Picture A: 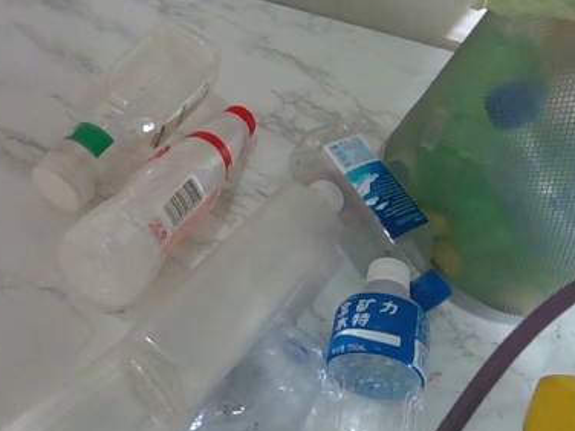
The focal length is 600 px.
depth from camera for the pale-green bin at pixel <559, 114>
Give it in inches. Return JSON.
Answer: {"estimate_in": 15.1}
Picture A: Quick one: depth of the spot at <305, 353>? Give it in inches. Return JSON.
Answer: {"estimate_in": 16.5}
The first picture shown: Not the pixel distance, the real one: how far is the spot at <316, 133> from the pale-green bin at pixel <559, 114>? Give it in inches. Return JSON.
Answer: {"estimate_in": 7.1}
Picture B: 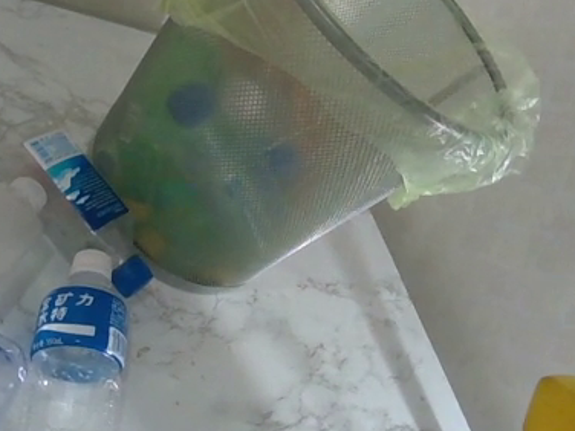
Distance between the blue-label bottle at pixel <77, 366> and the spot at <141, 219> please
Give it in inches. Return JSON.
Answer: {"estimate_in": 5.9}
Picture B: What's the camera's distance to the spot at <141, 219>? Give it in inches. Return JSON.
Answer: {"estimate_in": 19.2}
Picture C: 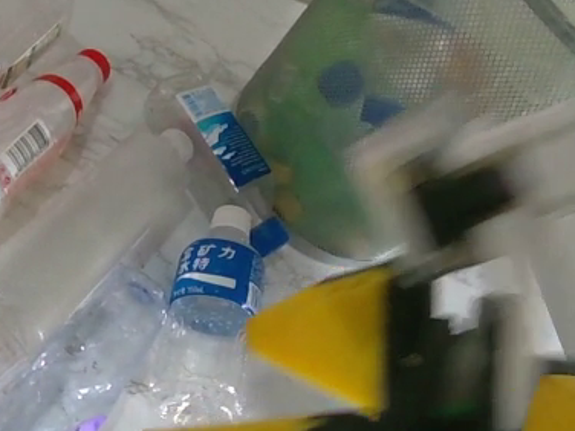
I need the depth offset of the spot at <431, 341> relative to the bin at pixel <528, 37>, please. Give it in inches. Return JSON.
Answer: {"estimate_in": -6.3}
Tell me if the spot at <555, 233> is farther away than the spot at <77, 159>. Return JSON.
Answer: {"estimate": true}
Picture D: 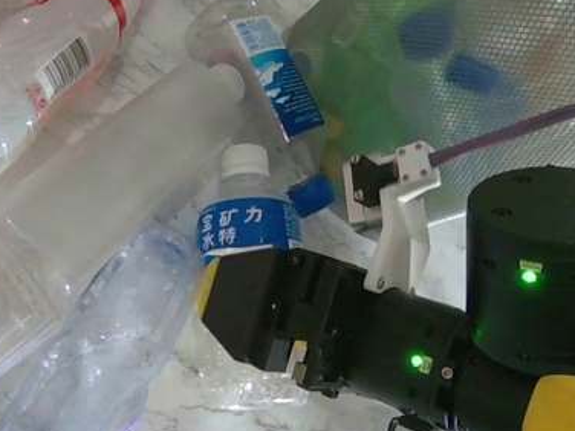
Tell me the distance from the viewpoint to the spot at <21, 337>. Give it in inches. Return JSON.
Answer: {"estimate_in": 9.8}
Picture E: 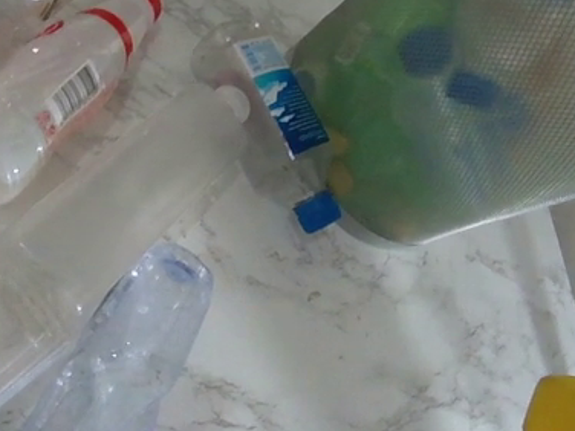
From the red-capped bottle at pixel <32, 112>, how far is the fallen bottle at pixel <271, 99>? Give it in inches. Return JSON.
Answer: {"estimate_in": 7.1}
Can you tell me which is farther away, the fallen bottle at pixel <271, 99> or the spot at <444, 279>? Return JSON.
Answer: {"estimate": "spot at <444, 279>"}
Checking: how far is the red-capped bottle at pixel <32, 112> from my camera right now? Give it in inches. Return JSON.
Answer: {"estimate_in": 11.3}
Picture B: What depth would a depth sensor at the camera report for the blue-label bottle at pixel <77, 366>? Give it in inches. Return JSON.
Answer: {"estimate_in": 14.6}
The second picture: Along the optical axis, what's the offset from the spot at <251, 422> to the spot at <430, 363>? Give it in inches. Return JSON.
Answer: {"estimate_in": 9.1}
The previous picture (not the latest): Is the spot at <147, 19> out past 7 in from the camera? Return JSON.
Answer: {"estimate": true}
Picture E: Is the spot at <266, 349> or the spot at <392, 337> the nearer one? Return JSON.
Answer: {"estimate": "spot at <266, 349>"}
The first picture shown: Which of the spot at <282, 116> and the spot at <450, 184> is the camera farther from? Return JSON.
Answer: {"estimate": "spot at <282, 116>"}
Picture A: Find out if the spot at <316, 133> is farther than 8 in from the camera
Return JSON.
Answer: {"estimate": true}
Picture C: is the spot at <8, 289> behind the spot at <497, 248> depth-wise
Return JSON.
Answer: {"estimate": true}
